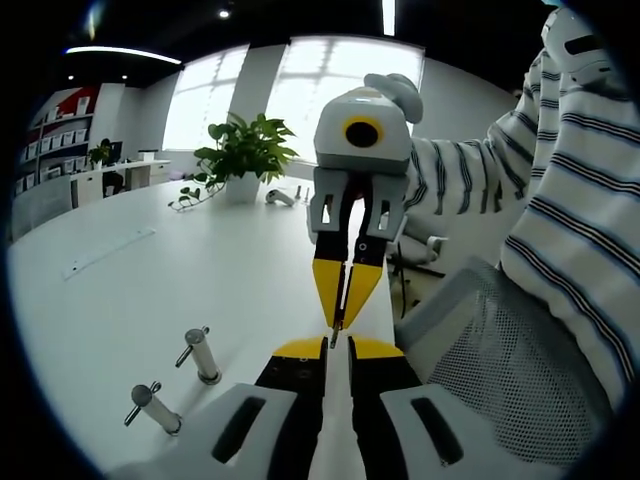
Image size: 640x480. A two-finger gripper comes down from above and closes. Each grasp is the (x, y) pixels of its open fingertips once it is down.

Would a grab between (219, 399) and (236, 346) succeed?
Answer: No

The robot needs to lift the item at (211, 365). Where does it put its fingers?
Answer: [[181, 348], [225, 360]]

